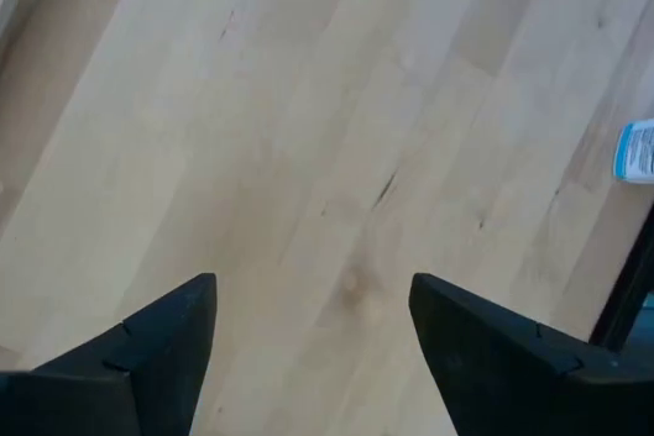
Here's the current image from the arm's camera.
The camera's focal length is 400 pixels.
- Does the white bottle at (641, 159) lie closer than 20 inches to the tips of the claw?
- Yes
